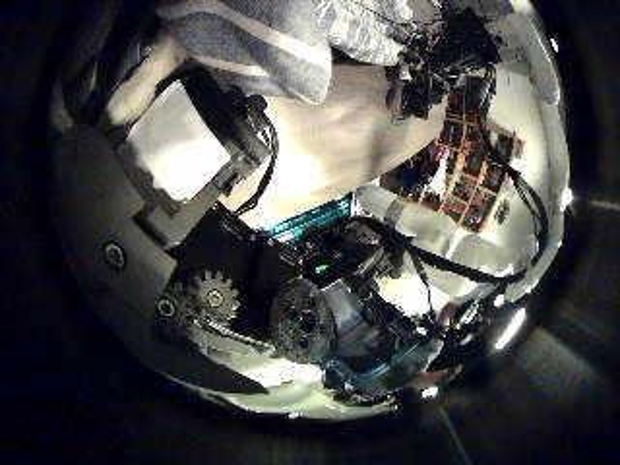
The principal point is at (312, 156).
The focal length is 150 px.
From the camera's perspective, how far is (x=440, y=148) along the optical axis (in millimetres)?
1281

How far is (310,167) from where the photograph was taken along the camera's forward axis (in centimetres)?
24.4

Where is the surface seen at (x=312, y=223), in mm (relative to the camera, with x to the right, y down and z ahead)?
(2, 200, 415)

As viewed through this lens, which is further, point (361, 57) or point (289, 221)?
point (289, 221)

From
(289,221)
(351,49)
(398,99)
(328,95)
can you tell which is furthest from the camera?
(289,221)

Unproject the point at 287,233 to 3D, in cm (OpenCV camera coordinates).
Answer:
(-6.9, 21.5, 38.0)

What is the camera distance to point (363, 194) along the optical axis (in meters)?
0.449

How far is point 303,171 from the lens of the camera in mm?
239

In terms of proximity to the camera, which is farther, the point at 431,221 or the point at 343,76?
the point at 431,221

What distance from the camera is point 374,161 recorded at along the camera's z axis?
13.21 inches

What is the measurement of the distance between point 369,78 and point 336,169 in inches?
7.47

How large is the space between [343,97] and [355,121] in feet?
0.169

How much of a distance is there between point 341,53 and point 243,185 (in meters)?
0.258

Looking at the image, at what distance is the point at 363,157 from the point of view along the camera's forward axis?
1.009 feet

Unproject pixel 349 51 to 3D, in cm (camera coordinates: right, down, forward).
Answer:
(5.2, -14.7, 17.3)

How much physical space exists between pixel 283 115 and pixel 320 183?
0.138 m

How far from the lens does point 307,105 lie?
20.8cm

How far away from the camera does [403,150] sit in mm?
402

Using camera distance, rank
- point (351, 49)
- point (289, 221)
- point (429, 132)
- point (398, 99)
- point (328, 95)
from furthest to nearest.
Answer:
point (429, 132), point (289, 221), point (398, 99), point (328, 95), point (351, 49)

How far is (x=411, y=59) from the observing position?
208 mm

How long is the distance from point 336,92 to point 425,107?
7.78 inches

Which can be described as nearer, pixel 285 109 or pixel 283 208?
pixel 285 109

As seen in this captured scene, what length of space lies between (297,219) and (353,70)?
37.9 centimetres
